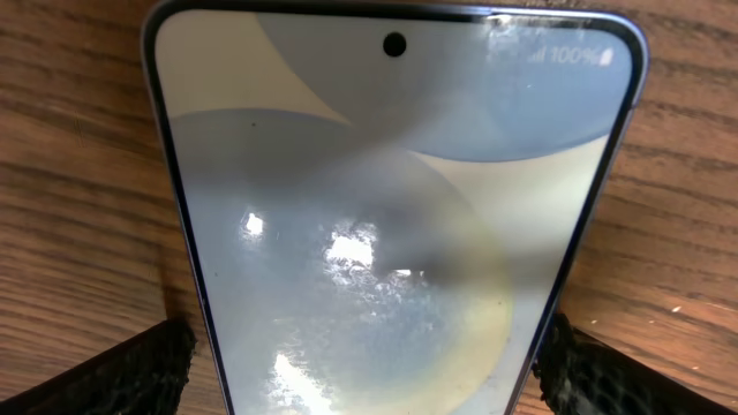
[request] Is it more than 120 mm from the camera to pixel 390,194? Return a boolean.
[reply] false
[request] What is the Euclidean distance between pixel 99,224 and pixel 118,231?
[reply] 4 mm
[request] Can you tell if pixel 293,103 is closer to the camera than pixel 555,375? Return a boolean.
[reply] true
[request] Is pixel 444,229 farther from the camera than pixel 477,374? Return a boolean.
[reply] false
